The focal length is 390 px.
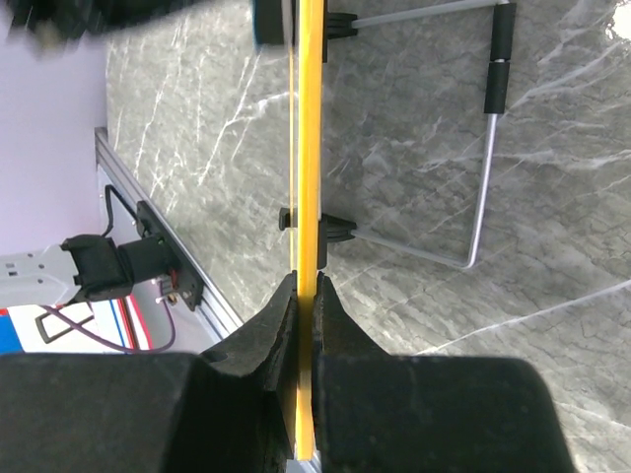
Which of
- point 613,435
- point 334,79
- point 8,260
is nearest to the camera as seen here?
point 613,435

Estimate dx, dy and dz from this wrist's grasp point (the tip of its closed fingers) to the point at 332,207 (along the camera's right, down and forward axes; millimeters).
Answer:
(13, -41, 175)

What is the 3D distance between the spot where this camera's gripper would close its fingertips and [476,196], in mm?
136

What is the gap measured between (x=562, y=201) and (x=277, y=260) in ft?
0.88

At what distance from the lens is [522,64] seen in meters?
0.20

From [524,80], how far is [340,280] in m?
0.21

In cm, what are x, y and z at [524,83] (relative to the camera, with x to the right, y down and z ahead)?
(10.5, -7.9, 20.1)

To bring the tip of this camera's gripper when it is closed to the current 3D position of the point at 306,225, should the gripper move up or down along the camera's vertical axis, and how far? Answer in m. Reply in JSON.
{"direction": "up", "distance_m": 0.021}

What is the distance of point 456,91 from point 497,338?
0.16 m

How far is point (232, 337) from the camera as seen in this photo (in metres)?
0.09

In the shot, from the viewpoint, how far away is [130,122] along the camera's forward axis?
23.33 inches

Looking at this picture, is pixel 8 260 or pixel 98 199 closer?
pixel 8 260

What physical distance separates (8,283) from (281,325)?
0.49 m

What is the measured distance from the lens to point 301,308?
0.12m

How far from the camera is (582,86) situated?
0.18 m

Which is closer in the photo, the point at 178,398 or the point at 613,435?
the point at 178,398

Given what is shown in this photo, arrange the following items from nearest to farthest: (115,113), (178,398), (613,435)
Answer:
1. (178,398)
2. (613,435)
3. (115,113)

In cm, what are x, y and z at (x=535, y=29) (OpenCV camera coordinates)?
(10.6, -10.3, 19.1)

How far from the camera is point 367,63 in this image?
26.6cm

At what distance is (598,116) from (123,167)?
68.1 centimetres

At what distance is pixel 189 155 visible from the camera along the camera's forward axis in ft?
1.57

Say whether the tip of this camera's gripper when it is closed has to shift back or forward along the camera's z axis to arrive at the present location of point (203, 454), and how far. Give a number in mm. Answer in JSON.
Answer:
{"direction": "back", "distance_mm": 111}

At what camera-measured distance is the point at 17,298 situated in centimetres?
44.6

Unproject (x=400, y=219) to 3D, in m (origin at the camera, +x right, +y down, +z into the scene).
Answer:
(0.056, -0.011, 0.278)

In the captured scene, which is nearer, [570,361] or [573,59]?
[573,59]

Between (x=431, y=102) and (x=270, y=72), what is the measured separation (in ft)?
0.53

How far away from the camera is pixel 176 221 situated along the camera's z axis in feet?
1.83
